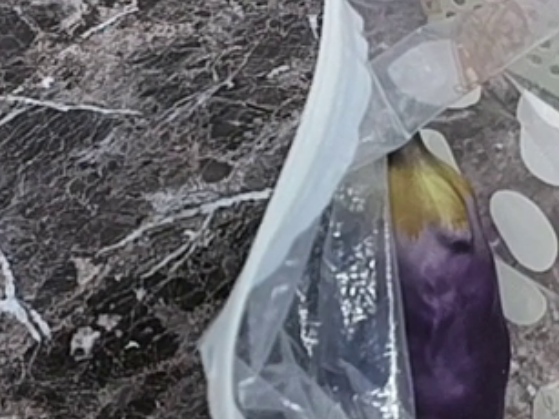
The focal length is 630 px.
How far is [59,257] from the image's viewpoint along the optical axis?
290 mm

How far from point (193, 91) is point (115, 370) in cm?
16.4

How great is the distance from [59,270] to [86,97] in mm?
108

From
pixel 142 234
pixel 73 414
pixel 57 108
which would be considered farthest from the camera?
pixel 57 108

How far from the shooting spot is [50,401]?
255 millimetres

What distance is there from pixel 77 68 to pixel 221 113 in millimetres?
93

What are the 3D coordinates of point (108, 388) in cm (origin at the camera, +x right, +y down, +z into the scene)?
(-7.5, 7.9, 26.1)

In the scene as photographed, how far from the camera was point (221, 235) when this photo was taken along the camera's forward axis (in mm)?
306

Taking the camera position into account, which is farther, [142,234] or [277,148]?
[277,148]

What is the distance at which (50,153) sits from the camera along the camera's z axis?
31.9 centimetres

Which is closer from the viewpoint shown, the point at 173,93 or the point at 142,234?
the point at 142,234

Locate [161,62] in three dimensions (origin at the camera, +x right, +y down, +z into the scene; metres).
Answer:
(-0.070, -0.087, 0.359)

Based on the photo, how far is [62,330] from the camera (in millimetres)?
272

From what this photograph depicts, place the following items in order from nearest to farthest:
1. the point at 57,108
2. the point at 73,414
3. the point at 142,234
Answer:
the point at 73,414 < the point at 142,234 < the point at 57,108

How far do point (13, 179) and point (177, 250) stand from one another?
98mm

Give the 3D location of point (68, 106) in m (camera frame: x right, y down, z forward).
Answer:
(-0.119, -0.059, 0.337)

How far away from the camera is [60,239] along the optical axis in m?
0.295

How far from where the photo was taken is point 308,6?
397mm

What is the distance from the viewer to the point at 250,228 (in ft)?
1.016

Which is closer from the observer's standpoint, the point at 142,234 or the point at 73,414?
the point at 73,414

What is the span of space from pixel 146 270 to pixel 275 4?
7.94 inches

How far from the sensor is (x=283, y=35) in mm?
381

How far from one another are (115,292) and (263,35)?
18.6 cm
